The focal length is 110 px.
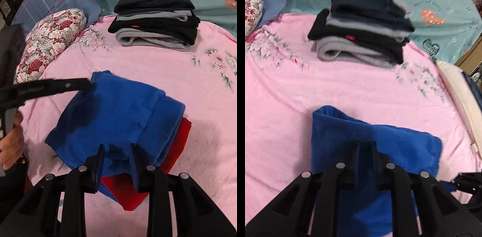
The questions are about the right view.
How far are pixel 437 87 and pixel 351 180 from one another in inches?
21.34

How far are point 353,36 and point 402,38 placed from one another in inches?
5.41

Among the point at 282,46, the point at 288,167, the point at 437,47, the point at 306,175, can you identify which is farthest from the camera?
the point at 437,47

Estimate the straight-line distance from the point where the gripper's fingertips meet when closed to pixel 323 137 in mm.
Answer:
54

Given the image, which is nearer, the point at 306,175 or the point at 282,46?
the point at 306,175

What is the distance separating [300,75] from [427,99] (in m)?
0.39

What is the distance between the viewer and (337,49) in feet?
0.68

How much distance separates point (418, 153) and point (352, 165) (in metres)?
0.10

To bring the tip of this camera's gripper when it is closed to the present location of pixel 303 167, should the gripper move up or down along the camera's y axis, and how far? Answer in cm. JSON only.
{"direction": "down", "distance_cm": 4.1}

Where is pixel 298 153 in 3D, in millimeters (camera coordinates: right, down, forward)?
(-98, 53, 143)

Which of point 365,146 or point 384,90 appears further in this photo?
point 384,90

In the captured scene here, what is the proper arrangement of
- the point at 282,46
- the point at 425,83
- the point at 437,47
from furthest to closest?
the point at 437,47 > the point at 425,83 > the point at 282,46

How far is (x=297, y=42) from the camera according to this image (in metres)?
0.23

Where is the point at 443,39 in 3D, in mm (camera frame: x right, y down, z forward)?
(527, -514, 450)

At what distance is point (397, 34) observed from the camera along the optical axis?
0.729 ft

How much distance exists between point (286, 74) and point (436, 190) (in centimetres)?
28.9

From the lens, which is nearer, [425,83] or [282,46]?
[282,46]

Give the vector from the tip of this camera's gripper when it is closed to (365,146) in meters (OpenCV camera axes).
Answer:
(0.002, 0.000, -0.004)

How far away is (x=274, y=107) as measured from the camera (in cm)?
15.2

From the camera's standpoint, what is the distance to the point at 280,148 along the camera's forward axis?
5.24 inches

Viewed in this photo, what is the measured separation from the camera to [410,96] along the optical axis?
0.989 ft

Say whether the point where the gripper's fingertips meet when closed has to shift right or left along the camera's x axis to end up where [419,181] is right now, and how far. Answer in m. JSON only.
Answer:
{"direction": "right", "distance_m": 0.039}

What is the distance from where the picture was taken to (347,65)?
0.841 ft

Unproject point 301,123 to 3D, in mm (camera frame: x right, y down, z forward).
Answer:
(-102, 8, 165)

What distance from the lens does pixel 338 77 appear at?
231mm

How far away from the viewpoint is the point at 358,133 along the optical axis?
134 millimetres

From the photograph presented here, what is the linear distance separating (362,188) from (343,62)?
0.27 meters
